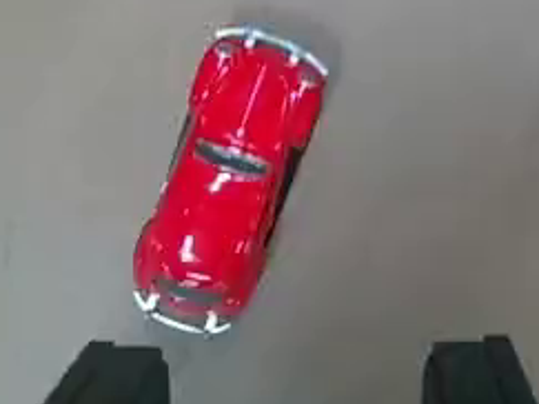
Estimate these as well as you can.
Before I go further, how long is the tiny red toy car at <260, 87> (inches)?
about 4.6 in
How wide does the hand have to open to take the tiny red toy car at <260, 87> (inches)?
about 1.7 in
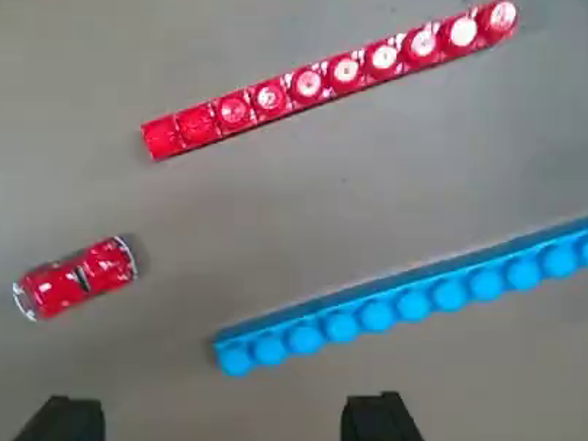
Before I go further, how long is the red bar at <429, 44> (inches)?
about 12.1 in
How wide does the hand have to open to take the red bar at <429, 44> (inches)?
about 1.2 in
